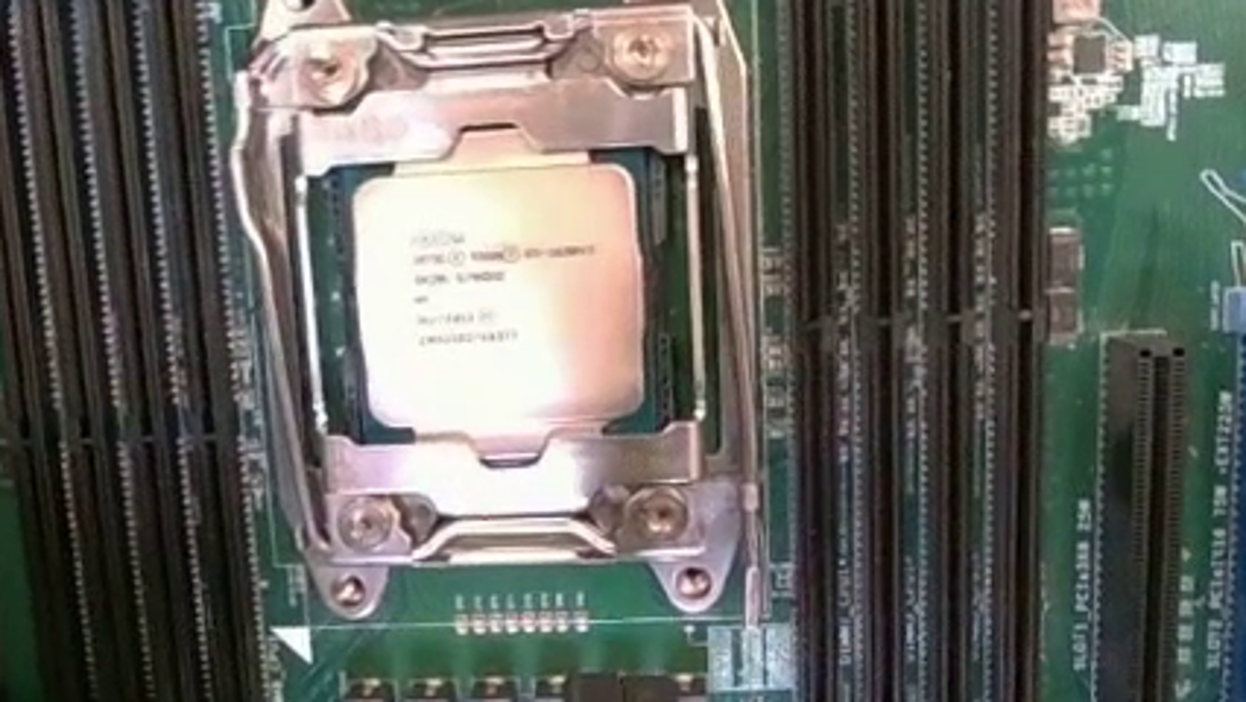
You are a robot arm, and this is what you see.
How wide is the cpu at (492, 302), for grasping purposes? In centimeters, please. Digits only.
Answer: 4.3
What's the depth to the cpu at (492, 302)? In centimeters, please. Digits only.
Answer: 17.2
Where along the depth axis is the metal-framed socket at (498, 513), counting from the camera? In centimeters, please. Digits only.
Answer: 18.0
